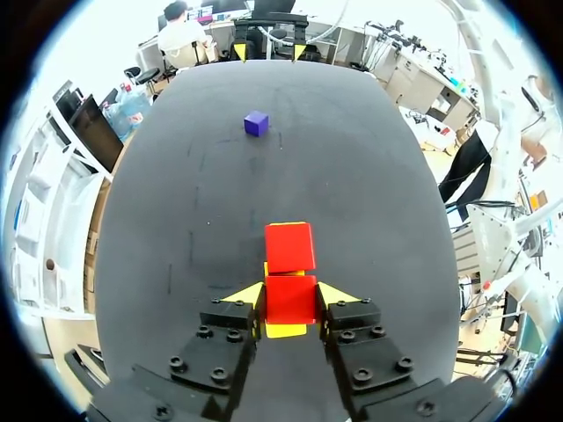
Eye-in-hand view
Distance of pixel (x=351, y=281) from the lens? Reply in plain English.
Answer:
The range from the camera to pixel (x=351, y=281) is 0.226 metres.
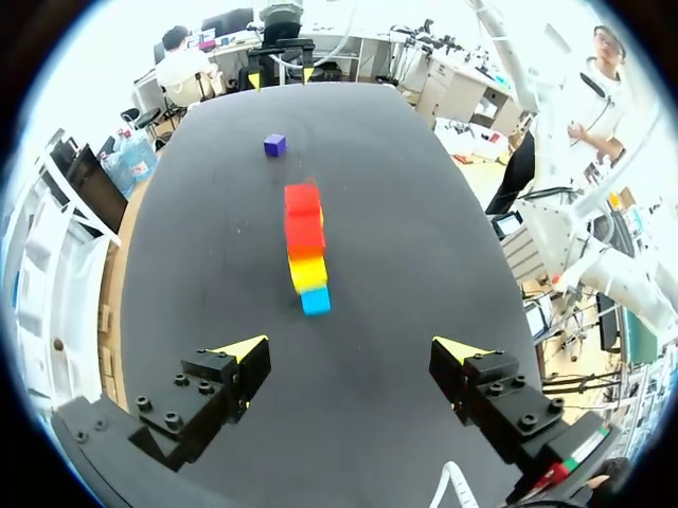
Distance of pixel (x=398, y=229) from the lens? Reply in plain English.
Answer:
The range from the camera to pixel (x=398, y=229) is 0.334 metres.
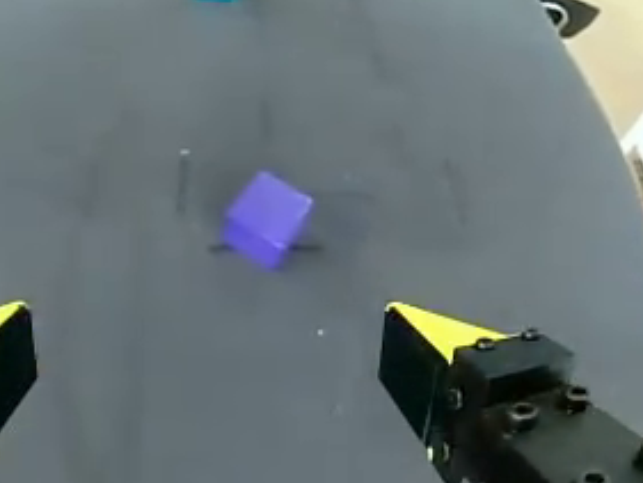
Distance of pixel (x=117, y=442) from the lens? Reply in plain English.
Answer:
The range from the camera to pixel (x=117, y=442) is 0.183 metres.
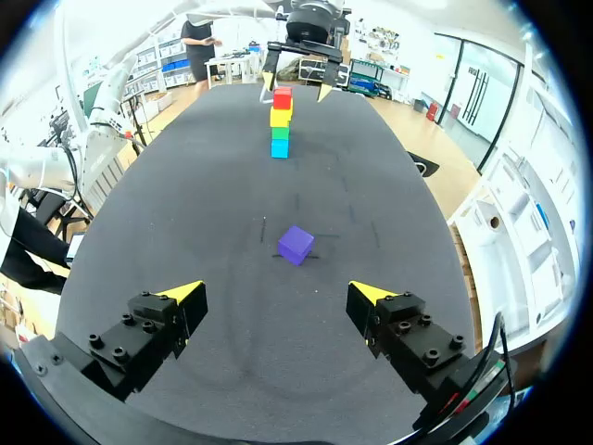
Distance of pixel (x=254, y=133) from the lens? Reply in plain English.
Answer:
The range from the camera to pixel (x=254, y=133) is 0.421 metres.
